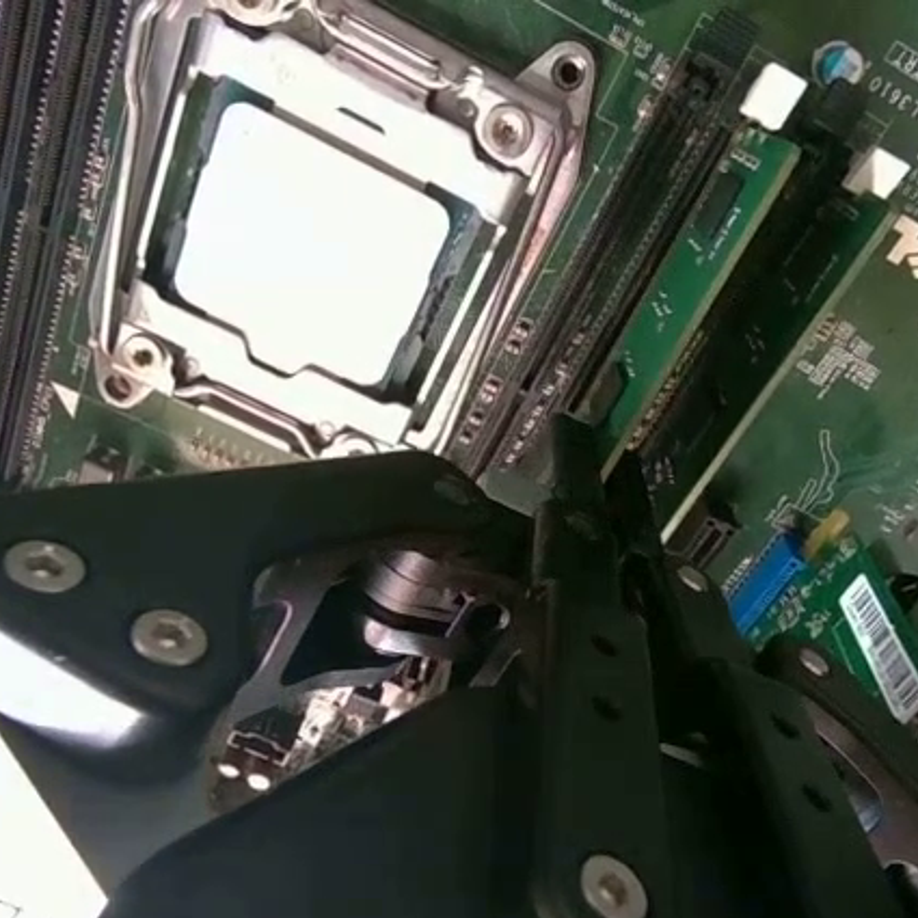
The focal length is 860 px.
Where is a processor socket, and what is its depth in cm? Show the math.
Location: (344, 193)
Edges: (117, 189), (538, 264)
Apparent span = √((538 − 117)² + (264 − 189)²) = 428 px
Actual span ≈ 7.9 cm
Depth = focal length × actual span / apparent span = 860 × 7.9 / 428 = 15.9 cm
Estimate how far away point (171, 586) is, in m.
0.079
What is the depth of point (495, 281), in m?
0.161
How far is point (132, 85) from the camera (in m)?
0.148
